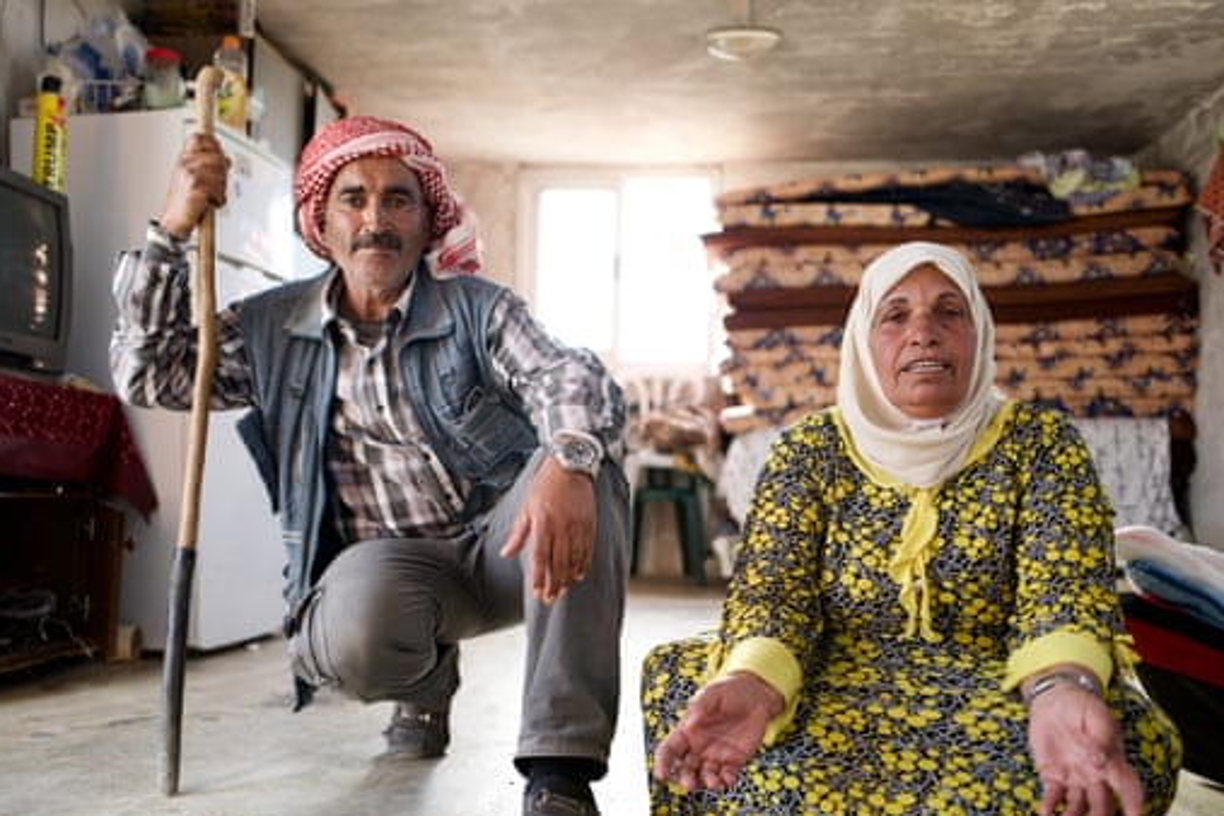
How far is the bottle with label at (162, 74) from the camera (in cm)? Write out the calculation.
Edges: (162, 46), (162, 109)
Real size: about 20.0 cm
Size in the image = 109 - 46 = 63 px
Focal length: about 1170 px
Distance from the camera = focal length * real size / size in the image = 1170 * 20.0 / 63 = 371.4 cm
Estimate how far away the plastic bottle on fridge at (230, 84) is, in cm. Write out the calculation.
Edges: (230, 35), (232, 127)
Real size: about 30.5 cm
Size in the image = sqrt((232 - 230)^2 + (127 - 35)^2) = 92 px
Distance from the camera = focal length * real size / size in the image = 1170 * 30.5 / 92 = 387.9 cm
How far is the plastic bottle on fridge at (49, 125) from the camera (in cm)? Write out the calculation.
Edges: (52, 74), (46, 187)
Real size: about 33.6 cm
Size in the image = sqrt((52 - 46)^2 + (187 - 74)^2) = 113 px
Distance from the camera = focal length * real size / size in the image = 1170 * 33.6 / 113 = 347.9 cm
